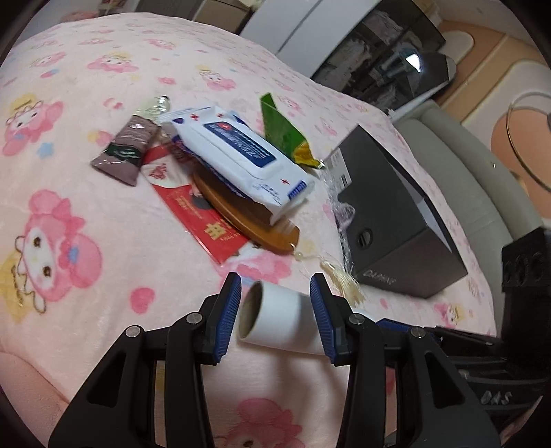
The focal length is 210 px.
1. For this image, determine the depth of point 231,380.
~10.6 cm
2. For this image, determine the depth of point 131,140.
~15.0 cm
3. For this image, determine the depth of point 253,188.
~16.5 cm
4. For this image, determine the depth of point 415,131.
~109.3 cm
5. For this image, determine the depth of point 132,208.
~13.2 cm
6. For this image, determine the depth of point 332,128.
~58.7 cm
